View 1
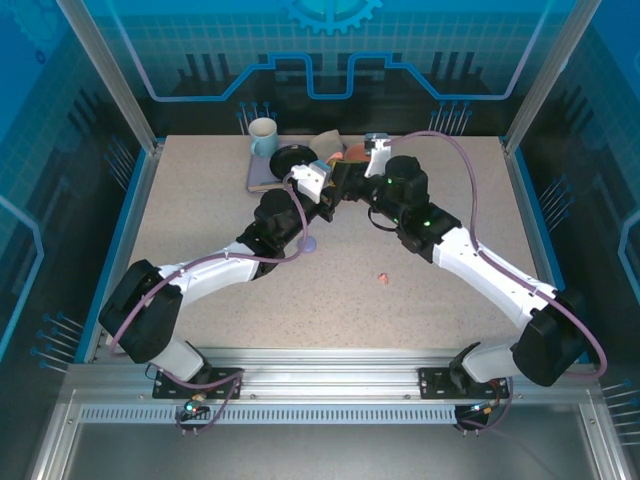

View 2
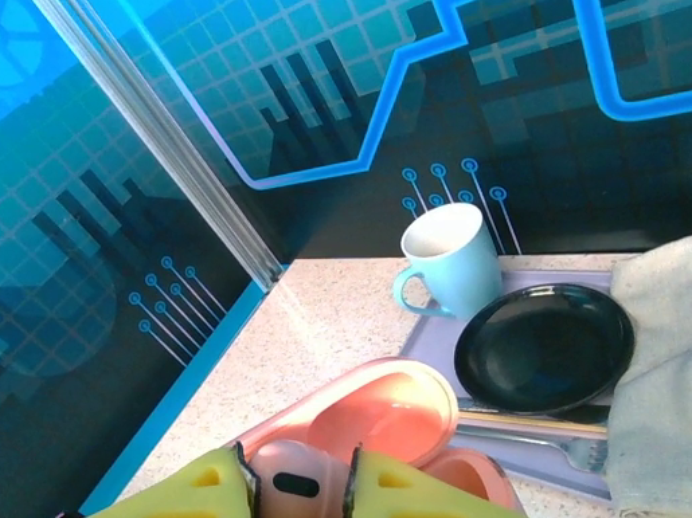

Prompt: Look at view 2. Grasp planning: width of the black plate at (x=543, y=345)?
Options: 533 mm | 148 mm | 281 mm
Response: 148 mm

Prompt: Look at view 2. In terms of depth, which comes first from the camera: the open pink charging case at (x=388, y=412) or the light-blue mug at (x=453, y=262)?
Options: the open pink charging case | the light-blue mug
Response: the open pink charging case

